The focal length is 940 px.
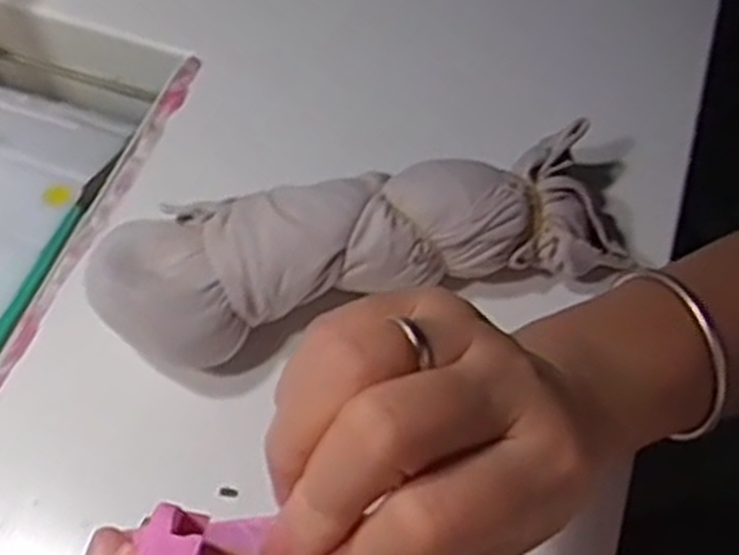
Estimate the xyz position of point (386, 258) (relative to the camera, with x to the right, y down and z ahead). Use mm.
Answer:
(7, -8, 378)

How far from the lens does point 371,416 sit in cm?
19.8

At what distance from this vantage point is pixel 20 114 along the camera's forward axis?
454 mm

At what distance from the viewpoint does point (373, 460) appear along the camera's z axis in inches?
7.80

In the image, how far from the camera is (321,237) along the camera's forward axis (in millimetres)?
372

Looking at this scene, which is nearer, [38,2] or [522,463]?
[522,463]

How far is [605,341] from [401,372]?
113mm

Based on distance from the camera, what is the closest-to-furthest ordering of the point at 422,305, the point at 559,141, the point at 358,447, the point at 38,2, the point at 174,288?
the point at 358,447 < the point at 422,305 < the point at 174,288 < the point at 559,141 < the point at 38,2

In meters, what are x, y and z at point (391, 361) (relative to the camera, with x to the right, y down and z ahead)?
(0.005, 0.019, 0.214)

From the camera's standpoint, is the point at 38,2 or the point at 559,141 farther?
the point at 38,2

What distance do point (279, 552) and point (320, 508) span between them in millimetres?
20

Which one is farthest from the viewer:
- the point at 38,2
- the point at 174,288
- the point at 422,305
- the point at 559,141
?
the point at 38,2

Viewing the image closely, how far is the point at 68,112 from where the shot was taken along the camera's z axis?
1.504 feet

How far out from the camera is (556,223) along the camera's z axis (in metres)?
0.40

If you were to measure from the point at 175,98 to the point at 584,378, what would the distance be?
26.5 centimetres

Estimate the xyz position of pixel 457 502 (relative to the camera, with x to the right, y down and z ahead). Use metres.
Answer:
(0.019, 0.049, 0.202)

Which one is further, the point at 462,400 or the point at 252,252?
the point at 252,252

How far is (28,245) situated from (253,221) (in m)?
0.11

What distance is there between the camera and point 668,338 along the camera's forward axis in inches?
12.31

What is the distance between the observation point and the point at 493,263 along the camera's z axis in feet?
1.31

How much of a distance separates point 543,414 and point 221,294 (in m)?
0.17

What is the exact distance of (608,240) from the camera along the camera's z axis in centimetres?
41.1

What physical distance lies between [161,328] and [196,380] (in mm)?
40
